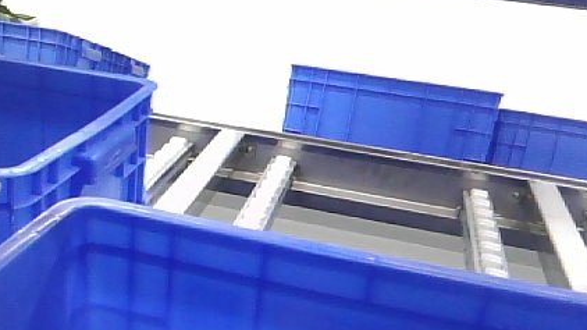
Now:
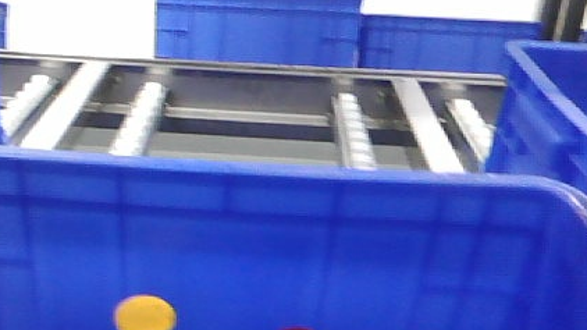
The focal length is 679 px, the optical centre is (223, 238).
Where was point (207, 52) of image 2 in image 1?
[337, 130]
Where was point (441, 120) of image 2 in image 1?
[580, 229]
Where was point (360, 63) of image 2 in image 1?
[491, 158]
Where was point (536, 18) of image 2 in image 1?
out of view
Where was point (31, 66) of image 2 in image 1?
[170, 127]
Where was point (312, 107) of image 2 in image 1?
[440, 199]
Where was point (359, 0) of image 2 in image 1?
[498, 96]
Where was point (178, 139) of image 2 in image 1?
[301, 214]
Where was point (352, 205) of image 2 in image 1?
[500, 316]
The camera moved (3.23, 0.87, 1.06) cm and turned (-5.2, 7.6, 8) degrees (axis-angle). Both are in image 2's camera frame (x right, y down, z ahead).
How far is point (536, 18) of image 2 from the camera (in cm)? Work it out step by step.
Same point in image 1: out of view, so can't triangulate
Estimated depth ≈ 140.2 cm
